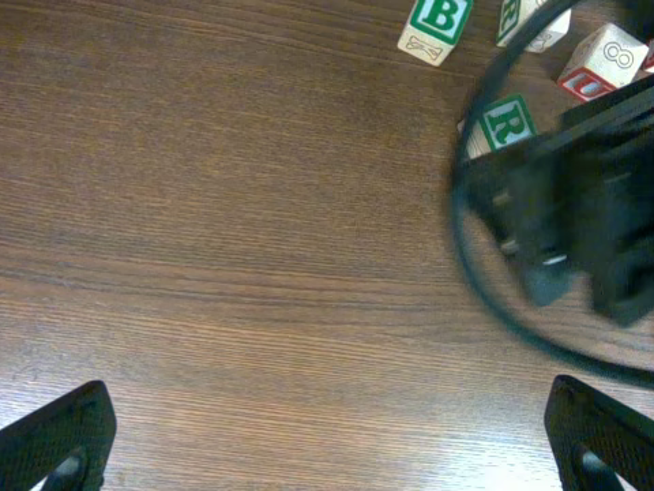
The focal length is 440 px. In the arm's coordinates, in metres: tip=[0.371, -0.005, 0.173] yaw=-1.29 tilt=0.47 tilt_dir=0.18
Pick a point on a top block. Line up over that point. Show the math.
Top block: pixel (542, 41)
Where the gripper would land: (316, 303)
Offset right in the picture ≈ 0.137 m
Offset up in the picture ≈ 0.161 m
Picture right, in the arm's axes = (cos(yaw), sin(yaw)) = (cos(-1.29), sin(-1.29)) = (0.277, -0.961)
Picture up, in the arm's axes = (-sin(yaw), cos(yaw)) = (0.961, 0.277)
Move = offset right × picture right + offset up × picture up = 0.137 × (0.277, -0.961) + 0.161 × (0.961, 0.277) = (0.193, -0.087) m
Goal = tip + move = (0.371, -0.005) + (0.193, -0.087) = (0.564, -0.092) m
Distance to move = √(0.193² + (-0.087)²) = 0.212 m
Lined up before moving (within 0.02 m)? 0.212 ≥ 0.02, so no
